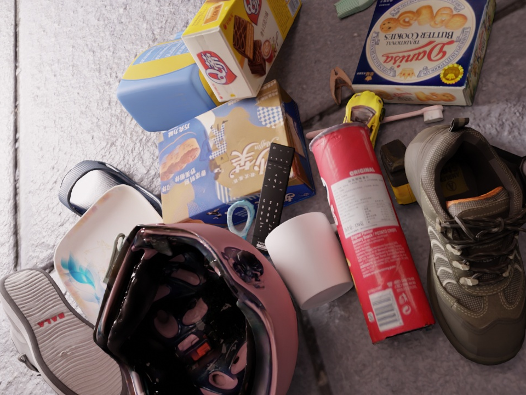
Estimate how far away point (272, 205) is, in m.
0.609
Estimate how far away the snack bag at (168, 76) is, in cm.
80.2
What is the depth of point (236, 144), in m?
0.664
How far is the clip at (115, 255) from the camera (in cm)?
71.5
